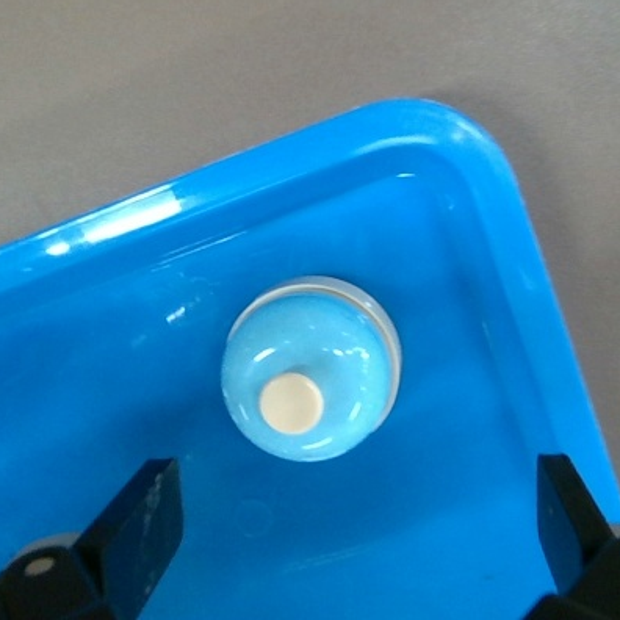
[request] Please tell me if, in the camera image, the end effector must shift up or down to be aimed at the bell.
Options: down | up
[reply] up
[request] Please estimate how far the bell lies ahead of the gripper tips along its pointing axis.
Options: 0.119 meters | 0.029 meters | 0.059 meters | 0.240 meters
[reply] 0.029 meters
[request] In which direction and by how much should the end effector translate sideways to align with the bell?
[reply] 0.016 meters left
